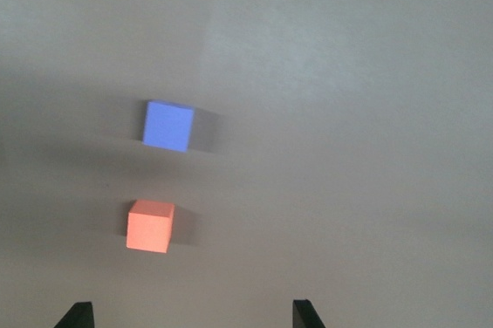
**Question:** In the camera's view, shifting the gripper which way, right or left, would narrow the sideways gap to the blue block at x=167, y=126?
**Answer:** left

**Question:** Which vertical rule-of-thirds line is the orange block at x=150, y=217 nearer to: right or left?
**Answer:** left

